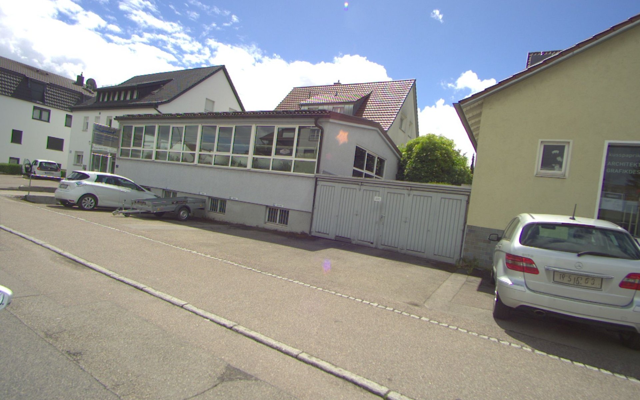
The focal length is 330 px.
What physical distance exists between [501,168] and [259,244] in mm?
6931

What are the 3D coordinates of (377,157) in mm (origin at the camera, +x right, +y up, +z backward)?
(2838, 2507, -16516)

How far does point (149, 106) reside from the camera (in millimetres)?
26174

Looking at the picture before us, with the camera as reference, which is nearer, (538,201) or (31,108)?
(538,201)

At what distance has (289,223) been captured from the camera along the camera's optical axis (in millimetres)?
12767

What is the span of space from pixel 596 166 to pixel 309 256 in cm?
717

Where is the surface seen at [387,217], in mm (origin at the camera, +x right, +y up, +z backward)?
(2086, -271, -10462)

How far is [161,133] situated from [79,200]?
947 cm

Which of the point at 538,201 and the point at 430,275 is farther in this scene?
the point at 538,201

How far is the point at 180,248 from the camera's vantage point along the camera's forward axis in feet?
24.5

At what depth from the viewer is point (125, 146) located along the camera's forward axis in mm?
19190

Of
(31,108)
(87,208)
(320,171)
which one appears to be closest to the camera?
(320,171)

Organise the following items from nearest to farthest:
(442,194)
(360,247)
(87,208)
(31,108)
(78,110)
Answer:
(442,194), (360,247), (87,208), (78,110), (31,108)

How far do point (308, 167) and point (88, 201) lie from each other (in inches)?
347

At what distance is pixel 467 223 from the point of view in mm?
9259

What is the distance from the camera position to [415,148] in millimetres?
18316

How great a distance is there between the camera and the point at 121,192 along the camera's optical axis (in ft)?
46.0

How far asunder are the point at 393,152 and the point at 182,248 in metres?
13.5

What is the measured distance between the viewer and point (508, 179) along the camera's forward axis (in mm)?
8660

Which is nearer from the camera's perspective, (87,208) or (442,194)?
(442,194)

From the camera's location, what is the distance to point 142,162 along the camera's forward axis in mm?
17835

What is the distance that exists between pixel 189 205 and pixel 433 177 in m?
12.2

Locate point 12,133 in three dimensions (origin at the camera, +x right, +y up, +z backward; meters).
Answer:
(-31.95, 7.51, -33.97)
